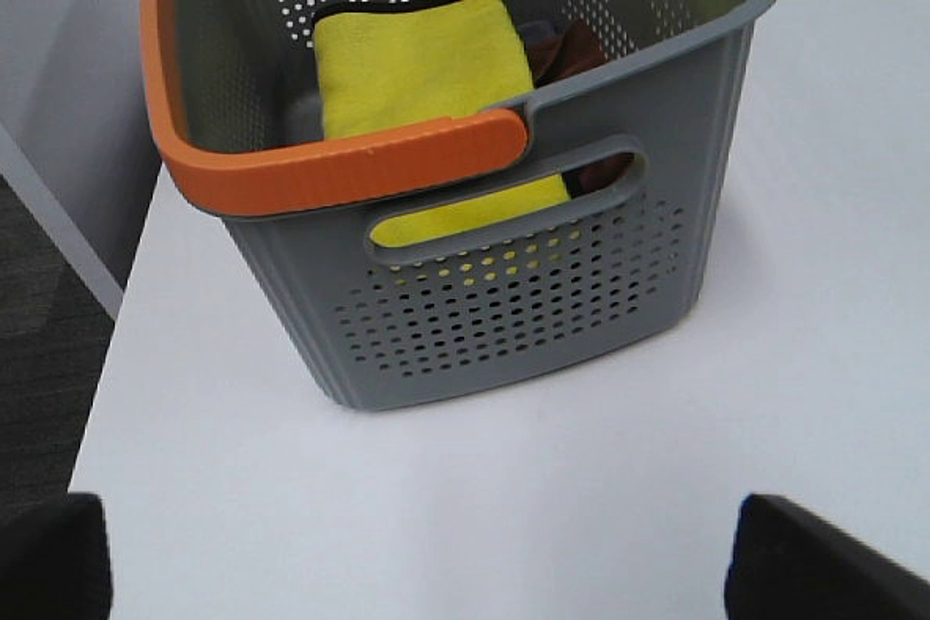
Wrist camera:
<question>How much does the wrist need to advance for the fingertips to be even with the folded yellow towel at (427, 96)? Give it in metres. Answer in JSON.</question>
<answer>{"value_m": 0.416}</answer>
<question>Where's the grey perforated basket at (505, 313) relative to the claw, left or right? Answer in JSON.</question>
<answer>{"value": "right"}</answer>
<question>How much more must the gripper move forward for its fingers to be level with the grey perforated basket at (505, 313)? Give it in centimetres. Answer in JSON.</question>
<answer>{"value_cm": 26.0}</answer>
